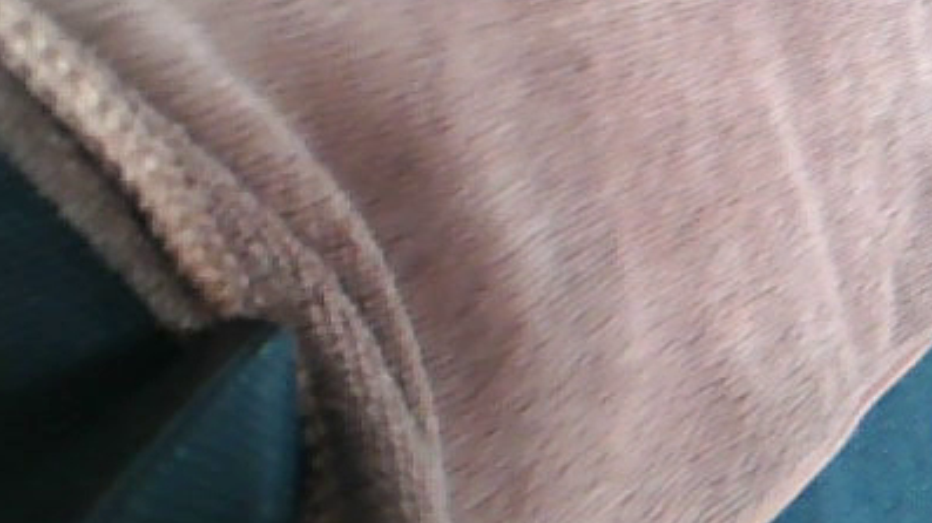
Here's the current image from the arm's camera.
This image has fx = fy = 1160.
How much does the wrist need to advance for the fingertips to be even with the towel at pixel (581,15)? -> ~47 mm
